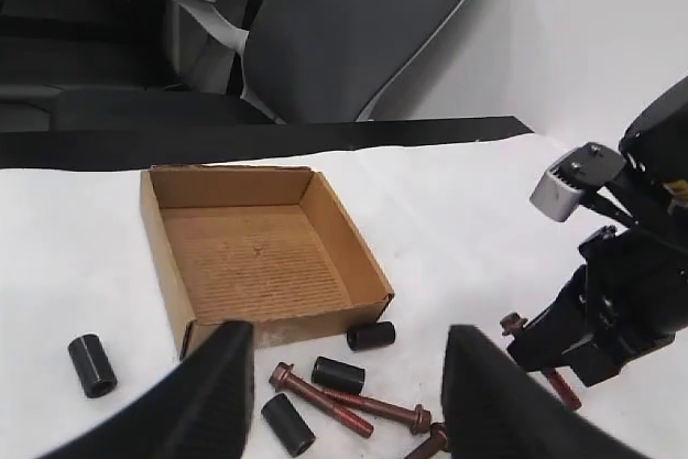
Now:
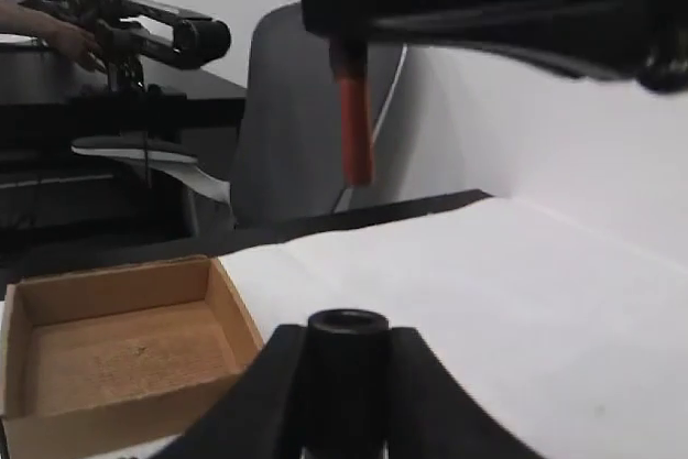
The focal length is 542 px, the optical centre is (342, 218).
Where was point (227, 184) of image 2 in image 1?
[244, 33]
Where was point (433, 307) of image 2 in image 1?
[490, 247]
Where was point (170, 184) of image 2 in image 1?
[154, 0]
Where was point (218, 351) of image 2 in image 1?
[323, 264]
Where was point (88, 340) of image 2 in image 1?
[208, 232]
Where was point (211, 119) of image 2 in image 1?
out of view
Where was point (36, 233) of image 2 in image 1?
[3, 24]
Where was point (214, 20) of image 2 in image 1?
out of view
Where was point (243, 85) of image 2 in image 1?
out of view
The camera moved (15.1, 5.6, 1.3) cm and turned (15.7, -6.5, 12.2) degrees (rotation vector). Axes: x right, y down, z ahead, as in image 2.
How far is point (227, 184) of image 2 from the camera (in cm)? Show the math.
Match in image 1: (244, 33)
Lens distortion: small
Without the rotation = (244, 33) rotated by (-15.7, 6.5, -12.2) degrees = (290, 206)
Parallax in x = 290 - 227 = 63 px
Pixels from centre = 290 - 342 = -52 px
Depth = (focal length · move right - pixels from centre · move ahead) / parallax = (542 · 15.1 - (-52) · 1.3) / 63 = (8184.2 - (-67.6)) / 63 = 8251.8 / 63 = 131.0 cm
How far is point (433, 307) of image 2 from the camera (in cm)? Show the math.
Match in image 1: (490, 247)
Lens distortion: small
Without the rotation = (490, 247) rotated by (-15.7, 6.5, -12.2) degrees = (587, 363)
Parallax in x = 587 - 433 = 154 px
Pixels from centre = 587 - 342 = 245 px
Depth = (focal length · move right - pixels from centre · move ahead) / parallax = (542 · 15.1 - 245 · 1.3) / 154 = (8184.2 - 318.5) / 154 = 7865.7 / 154 = 51.1 cm
